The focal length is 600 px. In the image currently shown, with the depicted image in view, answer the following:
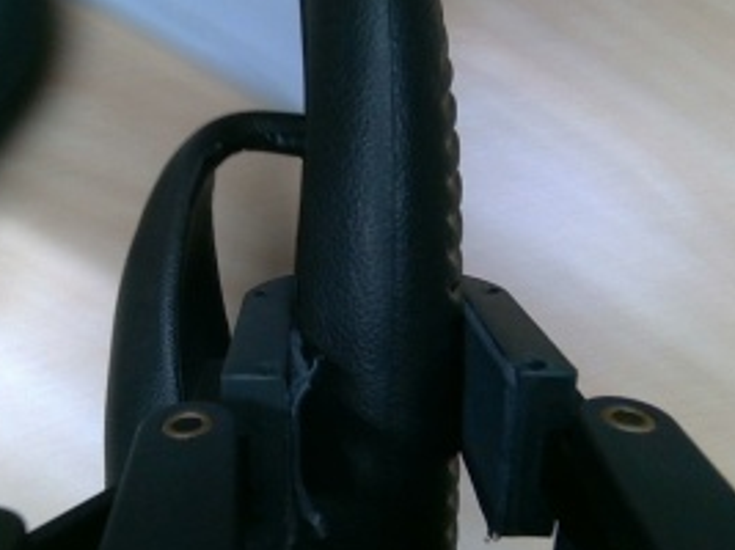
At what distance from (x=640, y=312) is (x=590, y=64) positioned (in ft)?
0.308

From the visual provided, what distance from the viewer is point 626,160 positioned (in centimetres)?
22.9

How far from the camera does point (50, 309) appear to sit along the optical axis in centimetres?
19.9

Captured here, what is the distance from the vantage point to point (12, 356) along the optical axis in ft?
0.643

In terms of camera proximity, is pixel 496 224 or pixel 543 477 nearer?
pixel 543 477

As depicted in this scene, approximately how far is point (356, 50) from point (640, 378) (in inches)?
7.08

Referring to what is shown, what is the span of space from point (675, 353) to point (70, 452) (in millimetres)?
215

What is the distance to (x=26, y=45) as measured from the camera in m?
0.198

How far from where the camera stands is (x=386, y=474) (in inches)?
3.24

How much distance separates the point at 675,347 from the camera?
0.731 ft

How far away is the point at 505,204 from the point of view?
222 mm

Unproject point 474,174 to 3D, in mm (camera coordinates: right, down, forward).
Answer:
(39, -37, 222)

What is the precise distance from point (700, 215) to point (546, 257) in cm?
6.1

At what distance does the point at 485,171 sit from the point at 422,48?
14.0cm

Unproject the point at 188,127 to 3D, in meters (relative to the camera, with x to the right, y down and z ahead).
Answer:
(-0.065, -0.053, 0.212)

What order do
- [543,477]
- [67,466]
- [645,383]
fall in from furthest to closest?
1. [645,383]
2. [67,466]
3. [543,477]

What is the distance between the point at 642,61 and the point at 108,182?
20.3 cm

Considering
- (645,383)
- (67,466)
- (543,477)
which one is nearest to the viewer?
(543,477)

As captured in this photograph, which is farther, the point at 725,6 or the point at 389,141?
the point at 725,6

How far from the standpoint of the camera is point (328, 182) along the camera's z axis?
0.086 metres

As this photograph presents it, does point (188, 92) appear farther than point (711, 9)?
No

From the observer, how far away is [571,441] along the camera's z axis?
0.234ft

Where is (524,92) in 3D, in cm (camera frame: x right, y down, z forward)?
(5.8, -6.8, 22.7)
